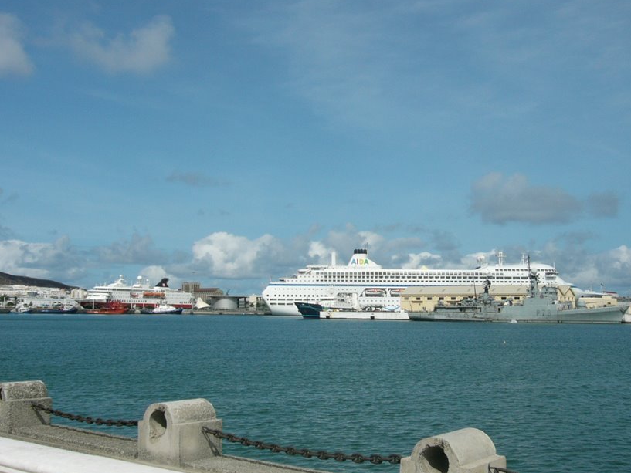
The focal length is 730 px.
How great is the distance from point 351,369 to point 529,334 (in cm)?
4643

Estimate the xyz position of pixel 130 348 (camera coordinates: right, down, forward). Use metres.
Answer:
(-13.39, 8.13, 52.56)

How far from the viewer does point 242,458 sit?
6528mm

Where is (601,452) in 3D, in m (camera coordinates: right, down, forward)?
(6.26, 4.74, 16.14)

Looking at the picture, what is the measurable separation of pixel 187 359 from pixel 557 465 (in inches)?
1175

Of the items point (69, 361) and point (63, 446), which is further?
point (69, 361)

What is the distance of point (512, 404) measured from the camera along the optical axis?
78.4 ft

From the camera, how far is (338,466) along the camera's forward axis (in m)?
14.2

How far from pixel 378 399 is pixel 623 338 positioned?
54.3 m

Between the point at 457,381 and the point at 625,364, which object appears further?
the point at 625,364

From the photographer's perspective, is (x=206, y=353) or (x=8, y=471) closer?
(x=8, y=471)

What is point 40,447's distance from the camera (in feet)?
10.8

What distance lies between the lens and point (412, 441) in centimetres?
1692

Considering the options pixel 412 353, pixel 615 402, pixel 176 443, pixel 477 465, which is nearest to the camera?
pixel 477 465

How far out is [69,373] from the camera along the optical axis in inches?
1302

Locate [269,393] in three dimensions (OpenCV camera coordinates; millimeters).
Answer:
(-1644, 5583, 25784)

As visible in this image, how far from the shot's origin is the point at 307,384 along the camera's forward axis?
94.1 ft

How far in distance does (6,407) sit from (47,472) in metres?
4.87

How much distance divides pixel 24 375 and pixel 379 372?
16392 mm

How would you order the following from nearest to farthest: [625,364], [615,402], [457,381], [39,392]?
[39,392] < [615,402] < [457,381] < [625,364]

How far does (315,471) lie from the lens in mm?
6155

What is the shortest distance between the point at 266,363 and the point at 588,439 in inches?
903

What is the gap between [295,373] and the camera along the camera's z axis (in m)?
33.5
